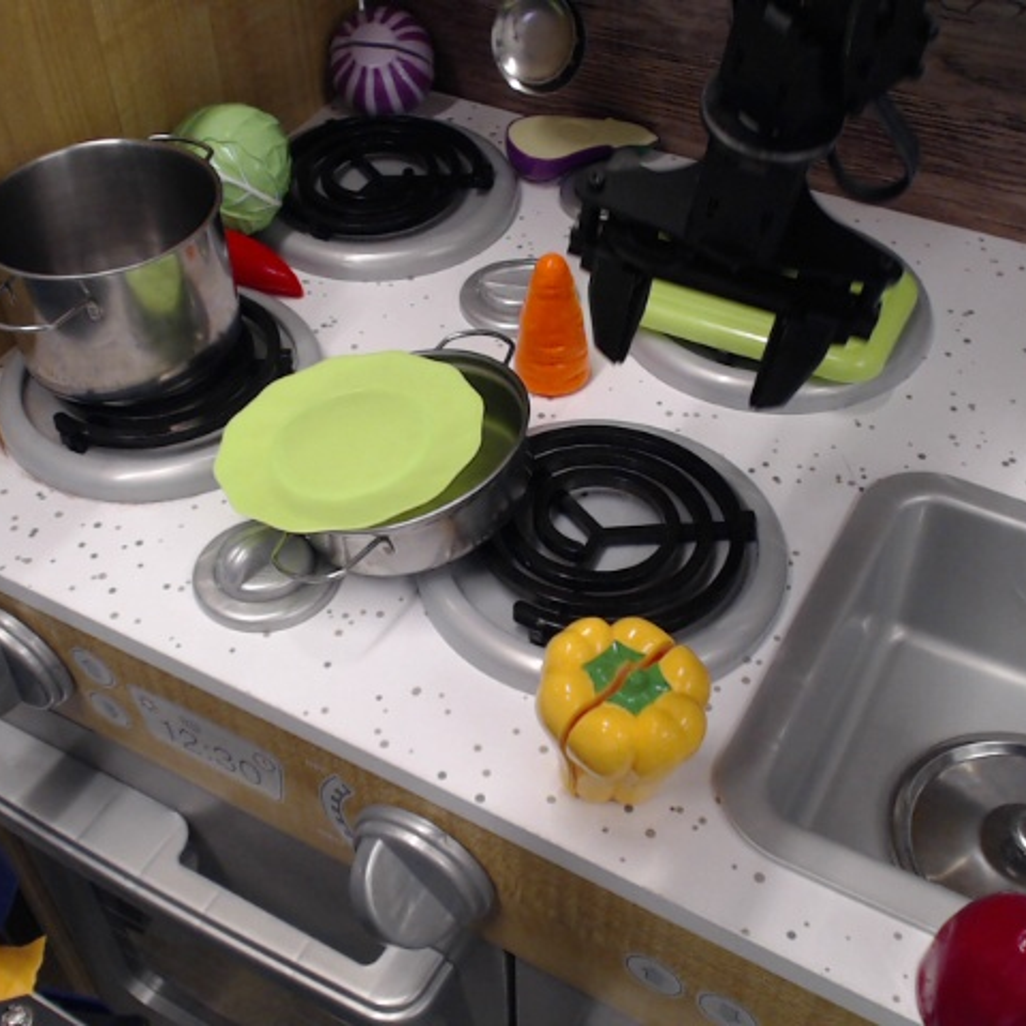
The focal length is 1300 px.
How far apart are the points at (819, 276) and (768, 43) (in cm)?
8.6
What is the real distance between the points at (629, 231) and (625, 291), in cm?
2.0
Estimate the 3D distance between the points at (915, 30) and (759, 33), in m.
0.041
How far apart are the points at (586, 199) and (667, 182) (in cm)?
2.6
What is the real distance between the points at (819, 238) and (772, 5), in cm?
8.5
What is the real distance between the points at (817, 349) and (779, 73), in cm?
9.7
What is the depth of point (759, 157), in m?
0.354
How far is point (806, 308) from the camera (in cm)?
40.0
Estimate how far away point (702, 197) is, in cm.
38.3
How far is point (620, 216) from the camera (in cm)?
40.9
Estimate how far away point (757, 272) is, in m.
0.411
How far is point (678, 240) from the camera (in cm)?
41.5
